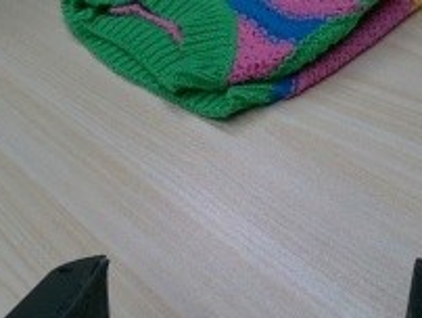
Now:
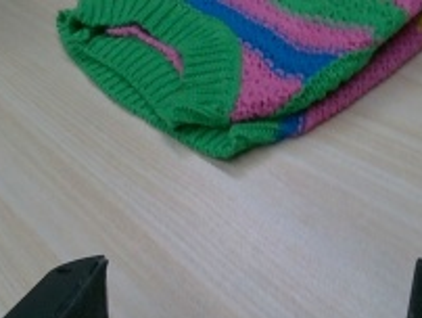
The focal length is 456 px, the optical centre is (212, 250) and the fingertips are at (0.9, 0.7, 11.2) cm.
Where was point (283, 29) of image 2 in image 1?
[275, 1]
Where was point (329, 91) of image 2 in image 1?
[319, 53]
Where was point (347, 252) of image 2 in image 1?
[339, 195]
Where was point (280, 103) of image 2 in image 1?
[274, 65]
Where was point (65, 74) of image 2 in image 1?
[70, 51]
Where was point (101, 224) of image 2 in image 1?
[107, 180]
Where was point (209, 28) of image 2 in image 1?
[207, 2]
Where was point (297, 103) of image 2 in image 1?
[290, 65]
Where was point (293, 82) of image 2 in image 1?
[286, 46]
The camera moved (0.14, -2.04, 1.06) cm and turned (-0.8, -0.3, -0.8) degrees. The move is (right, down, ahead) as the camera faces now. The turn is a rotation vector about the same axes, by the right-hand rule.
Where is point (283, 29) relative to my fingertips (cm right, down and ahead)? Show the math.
Same point in image 1: (275, 1)
Lens distortion: small
With the camera's turn undone = (275, 1) rotated by (0.8, 0.3, 0.8) degrees = (281, -7)
Parallax in y = -7 - 29 = -36 px
Pixels from centre = -7 - 250 = -257 px
Depth = (focal length × move down - pixels from centre × move ahead) / parallax = (456 × (-2.04) - (-257) × 1.06) / (-36) = (-930.24 - (-272.42)) / (-36) = -657.82 / (-36) = 18.3 cm
Right of the camera = (x - centre x) × depth / focal length = (283 - 212) × 18.3 / 456 = 2.8 cm
Down from the camera = (y - centre y) × depth / focal length = (29 - 250) × 18.3 / 456 = -8.9 cm
Offset = (right, down, depth) - fingertips = (2.8, -8.9, 18.3) - (0.9, 0.7, 11.2) = (1.9, -9.6, 7.1) cm
Between the fingers? no
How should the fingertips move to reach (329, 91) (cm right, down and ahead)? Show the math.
Same point in image 1: (319, 53)
Lens distortion: small
With the camera's turn undone = (319, 53) rotated by (0.8, 0.3, 0.8) degrees = (325, 47)
Parallax in y = 47 - 91 = -44 px
Pixels from centre = 47 - 250 = -203 px
Depth = (focal length × move down - pixels from centre × move ahead) / parallax = (456 × (-2.04) - (-203) × 1.06) / (-44) = (-930.24 - (-215.18)) / (-44) = -715.06 / (-44) = 16.3 cm
Right of the camera = (x - centre x) × depth / focal length = (329 - 212) × 16.3 / 456 = 4.2 cm
Down from the camera = (y - centre y) × depth / focal length = (91 - 250) × 16.3 / 456 = -5.7 cm
Offset = (right, down, depth) - fingertips = (4.2, -5.7, 16.3) - (0.9, 0.7, 11.2) = (3.3, -6.4, 5.1) cm
Between the fingers? no
